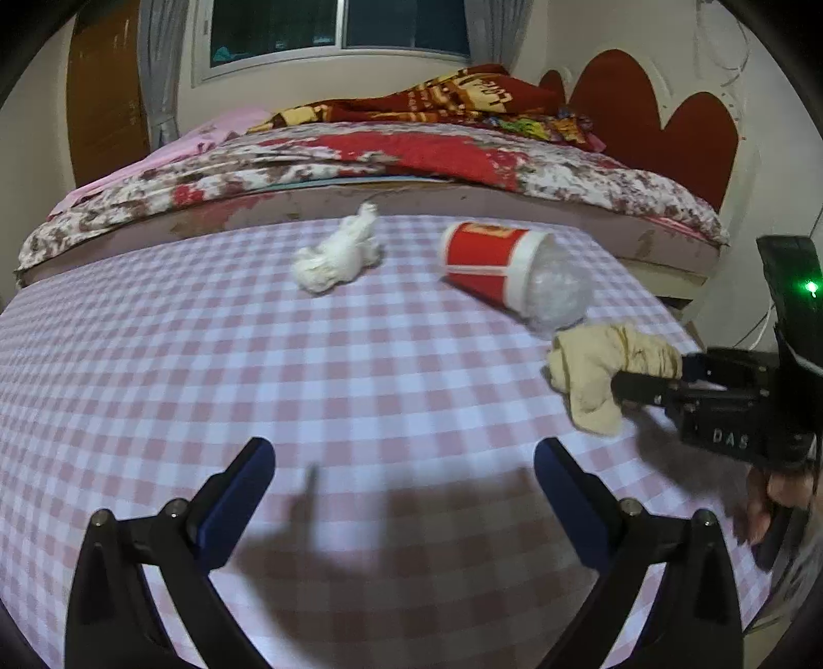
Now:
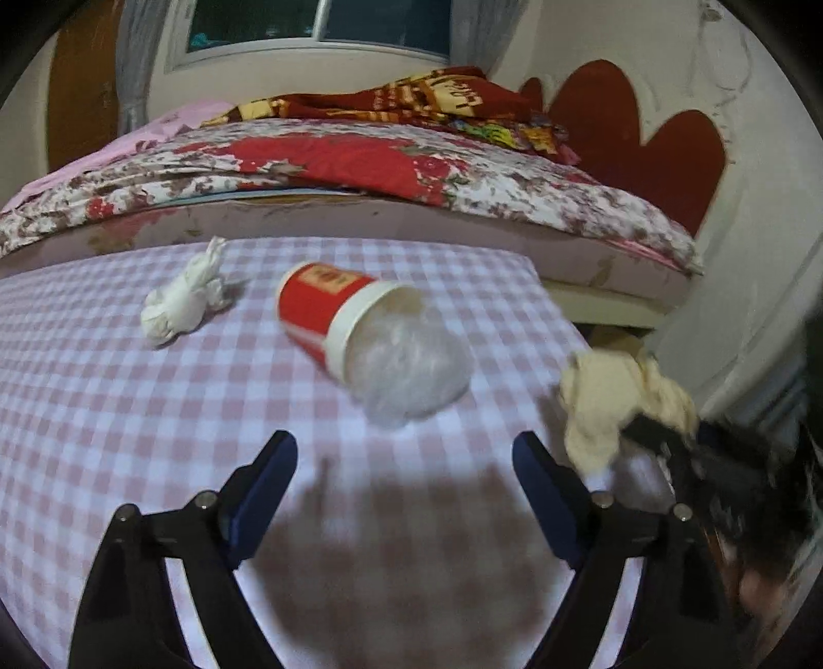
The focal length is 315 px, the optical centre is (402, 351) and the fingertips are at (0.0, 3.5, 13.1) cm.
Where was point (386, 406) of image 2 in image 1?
[549, 318]
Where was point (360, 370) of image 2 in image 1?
[535, 291]
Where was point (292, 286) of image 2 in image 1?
[460, 236]
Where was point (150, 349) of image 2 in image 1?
[308, 298]
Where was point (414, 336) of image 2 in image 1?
[566, 267]
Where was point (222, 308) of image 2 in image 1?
[373, 264]
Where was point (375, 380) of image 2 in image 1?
[544, 298]
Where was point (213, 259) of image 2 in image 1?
[372, 218]
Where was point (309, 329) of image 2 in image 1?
[487, 265]
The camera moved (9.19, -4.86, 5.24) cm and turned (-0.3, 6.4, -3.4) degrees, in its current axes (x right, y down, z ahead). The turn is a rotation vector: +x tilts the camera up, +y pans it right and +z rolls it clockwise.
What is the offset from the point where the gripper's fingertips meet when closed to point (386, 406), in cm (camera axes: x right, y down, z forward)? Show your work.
In image 1: (549, 318)
Lens distortion: too large to triangulate
Depth ≈ 16.7 cm
Right of the camera = (x - centre x) * depth / focal length = (386 - 402) * 16.7 / 315 = -0.8 cm
Down from the camera = (y - centre y) * depth / focal length = (406 - 351) * 16.7 / 315 = 2.9 cm
Offset = (right, down, depth) - fingertips = (-0.8, 2.9, 16.7) - (0.0, 3.5, 13.1) = (-0.8, -0.6, 3.6) cm
Between the fingers? no
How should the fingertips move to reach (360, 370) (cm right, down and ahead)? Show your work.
In image 1: (535, 291)
Lens distortion: too large to triangulate
Depth ≈ 15.8 cm
Right of the camera = (x - centre x) * depth / focal length = (360 - 402) * 15.8 / 315 = -2.1 cm
Down from the camera = (y - centre y) * depth / focal length = (370 - 351) * 15.8 / 315 = 1.0 cm
Offset = (right, down, depth) - fingertips = (-2.1, 1.0, 15.8) - (0.0, 3.5, 13.1) = (-2.1, -2.5, 2.7) cm
Between the fingers? no
